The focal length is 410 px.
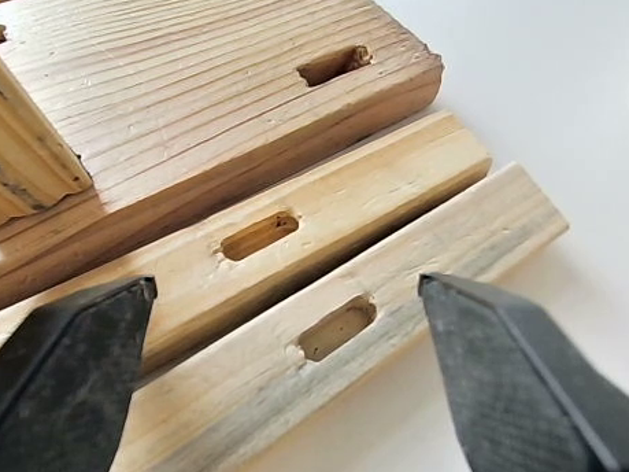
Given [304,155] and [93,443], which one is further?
[304,155]

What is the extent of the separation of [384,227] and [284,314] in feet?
0.164

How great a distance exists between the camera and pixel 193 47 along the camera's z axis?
176mm

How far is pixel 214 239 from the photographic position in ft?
0.426

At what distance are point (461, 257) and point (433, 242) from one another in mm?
10

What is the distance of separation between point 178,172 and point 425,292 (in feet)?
0.301

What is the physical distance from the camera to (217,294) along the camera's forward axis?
0.391ft

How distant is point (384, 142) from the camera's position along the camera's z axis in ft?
0.537

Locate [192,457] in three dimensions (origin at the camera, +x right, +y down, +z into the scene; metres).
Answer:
(-0.029, 0.053, 0.097)

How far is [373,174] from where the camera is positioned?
6.03 inches

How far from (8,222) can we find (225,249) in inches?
2.56

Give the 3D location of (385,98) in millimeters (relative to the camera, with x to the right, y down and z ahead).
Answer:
(30, -58, 182)

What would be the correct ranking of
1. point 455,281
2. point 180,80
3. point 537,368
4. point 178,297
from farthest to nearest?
point 180,80 > point 178,297 > point 455,281 > point 537,368

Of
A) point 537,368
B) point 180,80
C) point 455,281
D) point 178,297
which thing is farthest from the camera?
point 180,80

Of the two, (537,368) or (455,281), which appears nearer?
(537,368)

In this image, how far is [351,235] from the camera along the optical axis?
138mm

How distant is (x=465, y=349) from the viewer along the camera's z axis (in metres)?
0.079

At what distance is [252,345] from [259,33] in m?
0.138

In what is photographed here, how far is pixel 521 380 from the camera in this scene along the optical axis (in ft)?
0.203

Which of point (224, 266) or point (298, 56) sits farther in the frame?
point (298, 56)

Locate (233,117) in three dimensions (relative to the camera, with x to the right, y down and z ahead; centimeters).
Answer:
(-3.0, -4.4, 15.8)

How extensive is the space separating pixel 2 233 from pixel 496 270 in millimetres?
155

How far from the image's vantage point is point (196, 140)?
15.0 cm
